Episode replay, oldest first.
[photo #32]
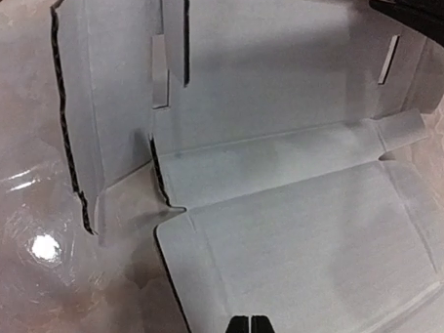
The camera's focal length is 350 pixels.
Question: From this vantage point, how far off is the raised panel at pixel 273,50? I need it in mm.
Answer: ~130mm

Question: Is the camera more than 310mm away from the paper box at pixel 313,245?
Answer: no

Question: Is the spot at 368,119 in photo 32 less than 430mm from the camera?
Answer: yes

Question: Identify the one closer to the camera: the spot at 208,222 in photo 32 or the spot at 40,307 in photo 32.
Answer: the spot at 40,307 in photo 32

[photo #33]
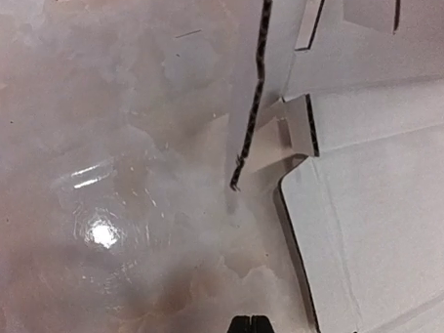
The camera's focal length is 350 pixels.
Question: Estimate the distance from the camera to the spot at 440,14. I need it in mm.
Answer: ~110mm

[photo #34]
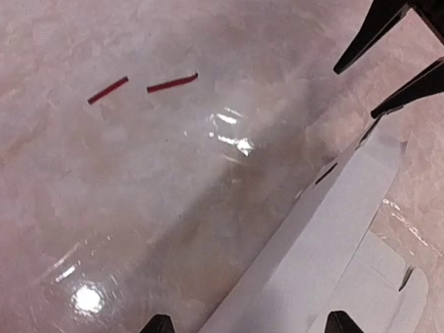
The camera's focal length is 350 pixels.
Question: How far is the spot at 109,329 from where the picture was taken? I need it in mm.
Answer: ~177mm

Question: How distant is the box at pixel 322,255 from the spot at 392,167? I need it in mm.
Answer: ~66mm

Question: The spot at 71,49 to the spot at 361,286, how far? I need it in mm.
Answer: ~282mm

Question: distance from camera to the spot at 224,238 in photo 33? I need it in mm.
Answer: ~128mm

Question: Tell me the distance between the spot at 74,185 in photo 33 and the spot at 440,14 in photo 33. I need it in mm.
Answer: ~160mm

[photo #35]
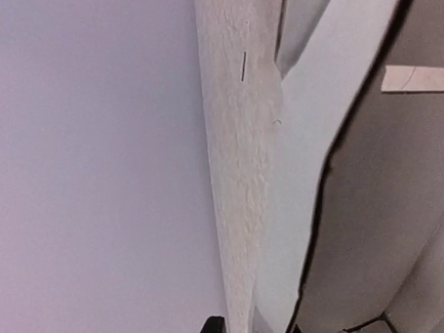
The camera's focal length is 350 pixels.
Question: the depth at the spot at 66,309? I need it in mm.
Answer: ~579mm

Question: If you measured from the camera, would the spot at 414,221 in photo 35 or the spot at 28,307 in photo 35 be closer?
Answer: the spot at 414,221 in photo 35

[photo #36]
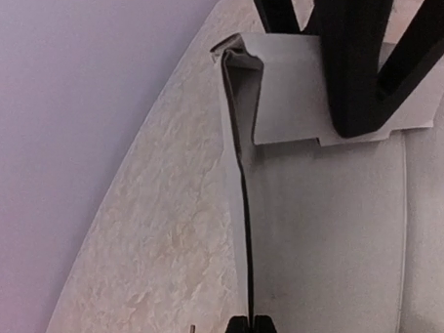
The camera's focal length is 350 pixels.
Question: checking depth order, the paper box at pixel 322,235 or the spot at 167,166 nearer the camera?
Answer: the paper box at pixel 322,235

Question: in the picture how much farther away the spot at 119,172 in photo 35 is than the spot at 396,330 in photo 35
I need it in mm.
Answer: ~478mm

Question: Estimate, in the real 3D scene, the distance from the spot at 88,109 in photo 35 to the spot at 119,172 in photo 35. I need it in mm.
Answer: ~137mm

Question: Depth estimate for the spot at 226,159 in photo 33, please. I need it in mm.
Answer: ~137mm

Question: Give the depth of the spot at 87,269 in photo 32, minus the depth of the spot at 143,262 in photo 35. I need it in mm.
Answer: -498mm

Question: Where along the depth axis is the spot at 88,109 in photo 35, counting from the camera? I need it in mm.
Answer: ~631mm

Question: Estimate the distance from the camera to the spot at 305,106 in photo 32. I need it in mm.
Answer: ~157mm

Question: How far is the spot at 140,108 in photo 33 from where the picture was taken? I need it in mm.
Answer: ~137mm

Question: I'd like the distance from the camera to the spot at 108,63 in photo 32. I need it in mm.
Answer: ~104mm

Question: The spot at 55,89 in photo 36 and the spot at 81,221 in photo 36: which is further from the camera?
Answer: the spot at 81,221 in photo 36

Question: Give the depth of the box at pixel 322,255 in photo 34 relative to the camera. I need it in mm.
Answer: ~132mm

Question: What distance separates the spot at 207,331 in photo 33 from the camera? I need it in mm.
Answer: ~116mm

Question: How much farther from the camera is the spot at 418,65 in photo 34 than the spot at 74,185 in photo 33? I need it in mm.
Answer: 214mm

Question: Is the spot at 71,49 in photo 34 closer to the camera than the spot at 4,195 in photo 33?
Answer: no

